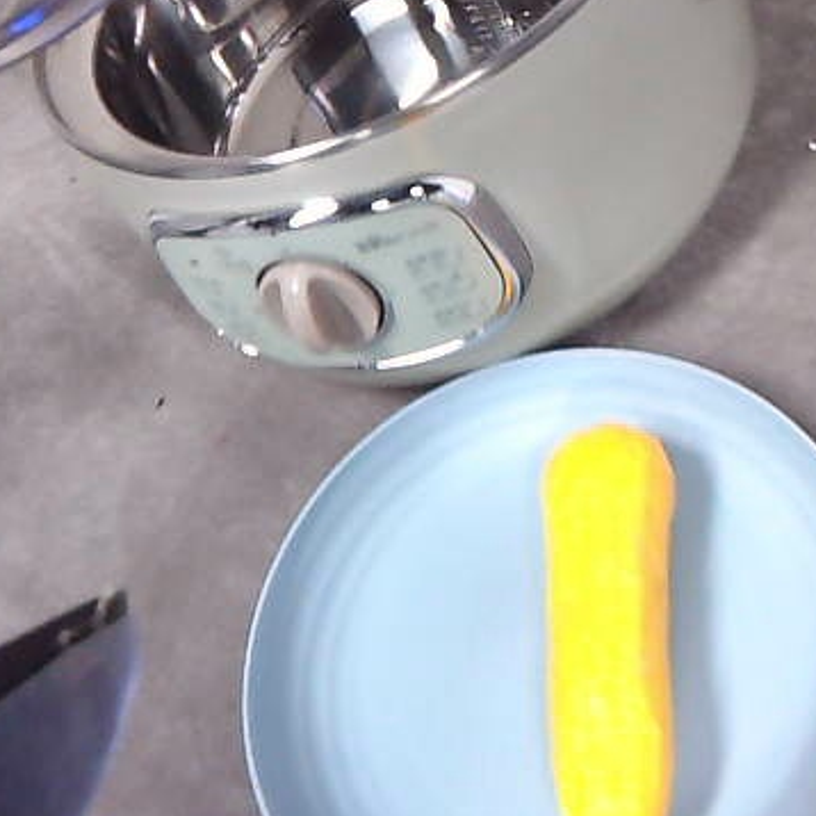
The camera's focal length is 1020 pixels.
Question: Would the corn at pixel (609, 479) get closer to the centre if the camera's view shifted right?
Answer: yes

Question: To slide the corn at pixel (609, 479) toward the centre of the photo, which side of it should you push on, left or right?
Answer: right

